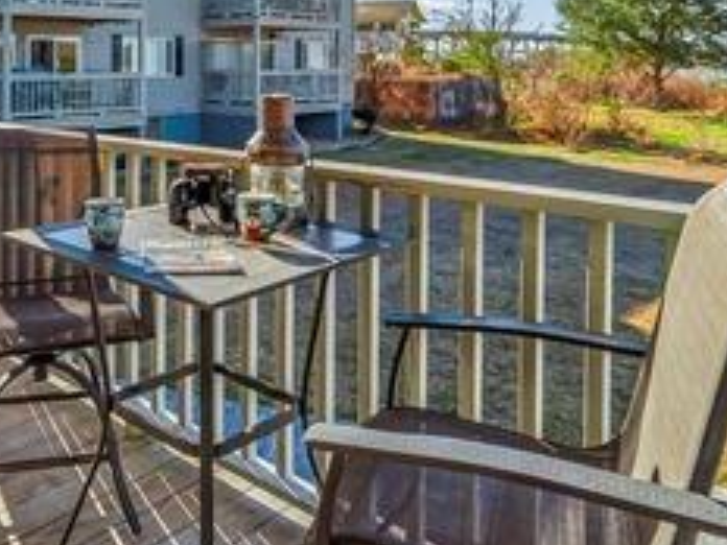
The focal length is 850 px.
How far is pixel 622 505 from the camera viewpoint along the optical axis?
1.27 meters

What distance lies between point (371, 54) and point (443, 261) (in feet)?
46.4

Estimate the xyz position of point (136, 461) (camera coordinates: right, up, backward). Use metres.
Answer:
(-0.79, -0.64, -2.93)

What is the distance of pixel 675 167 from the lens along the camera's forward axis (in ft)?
53.3

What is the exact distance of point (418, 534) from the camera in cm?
160

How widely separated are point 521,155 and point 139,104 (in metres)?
7.64

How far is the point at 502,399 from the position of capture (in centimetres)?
720

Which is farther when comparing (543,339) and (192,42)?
(192,42)

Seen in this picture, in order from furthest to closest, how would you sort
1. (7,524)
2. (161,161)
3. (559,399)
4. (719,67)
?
(719,67) > (559,399) > (161,161) > (7,524)

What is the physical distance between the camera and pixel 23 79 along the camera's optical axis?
12.4 metres

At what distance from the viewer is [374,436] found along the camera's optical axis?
4.49 ft

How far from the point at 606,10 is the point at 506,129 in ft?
18.1

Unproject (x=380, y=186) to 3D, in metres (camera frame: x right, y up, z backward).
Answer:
(0.03, 0.25, -2.42)

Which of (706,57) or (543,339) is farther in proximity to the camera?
(706,57)

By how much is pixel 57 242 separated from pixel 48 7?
1211cm

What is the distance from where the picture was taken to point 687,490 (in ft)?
4.56

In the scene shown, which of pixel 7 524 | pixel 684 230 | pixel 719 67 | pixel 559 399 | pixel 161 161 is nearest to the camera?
pixel 684 230

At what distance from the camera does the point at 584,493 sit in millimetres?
1281

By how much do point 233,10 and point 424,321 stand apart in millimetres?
16022

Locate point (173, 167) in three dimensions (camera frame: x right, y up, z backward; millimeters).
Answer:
(-716, 393, -3115)

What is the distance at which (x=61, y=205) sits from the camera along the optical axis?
281 cm

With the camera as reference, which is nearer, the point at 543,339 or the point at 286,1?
the point at 543,339

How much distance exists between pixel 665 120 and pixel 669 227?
20.8m
